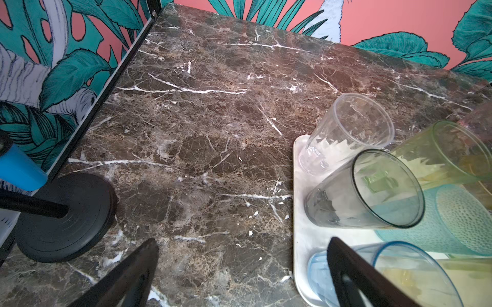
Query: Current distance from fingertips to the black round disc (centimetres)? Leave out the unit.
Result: 28.8
